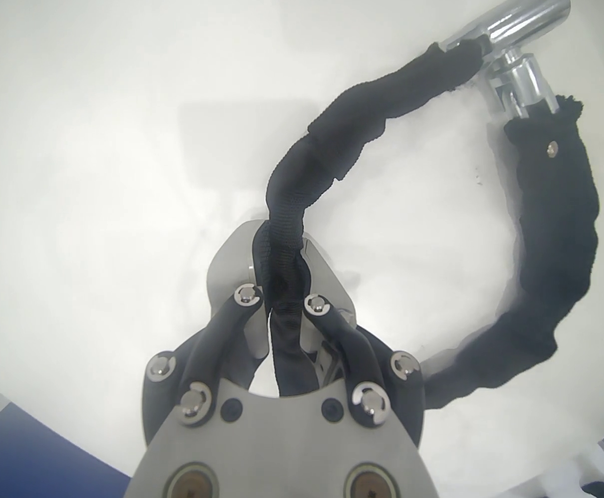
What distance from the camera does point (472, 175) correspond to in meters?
0.114

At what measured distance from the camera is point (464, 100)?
0.334 feet

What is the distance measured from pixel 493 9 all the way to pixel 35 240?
0.279 meters

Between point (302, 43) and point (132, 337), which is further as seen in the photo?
point (132, 337)

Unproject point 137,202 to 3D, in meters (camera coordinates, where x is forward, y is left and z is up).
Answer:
(0.127, 0.093, 0.026)

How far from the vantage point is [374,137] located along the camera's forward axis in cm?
10.5

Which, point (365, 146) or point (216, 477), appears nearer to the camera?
point (216, 477)

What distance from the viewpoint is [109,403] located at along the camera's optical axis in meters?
0.206

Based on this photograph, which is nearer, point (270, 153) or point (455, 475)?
point (270, 153)

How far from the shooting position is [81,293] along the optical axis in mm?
155

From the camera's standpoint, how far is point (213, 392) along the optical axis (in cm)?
6.0

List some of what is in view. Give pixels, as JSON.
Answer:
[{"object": "lock", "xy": [555, 221]}]

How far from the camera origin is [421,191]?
118mm

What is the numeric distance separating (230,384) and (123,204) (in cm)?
12.2

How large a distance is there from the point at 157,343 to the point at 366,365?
0.165 meters

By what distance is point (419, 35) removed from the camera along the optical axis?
0.093m

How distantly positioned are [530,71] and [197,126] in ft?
0.493

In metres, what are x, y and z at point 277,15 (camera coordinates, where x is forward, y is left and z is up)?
(0.092, 0.010, 0.097)
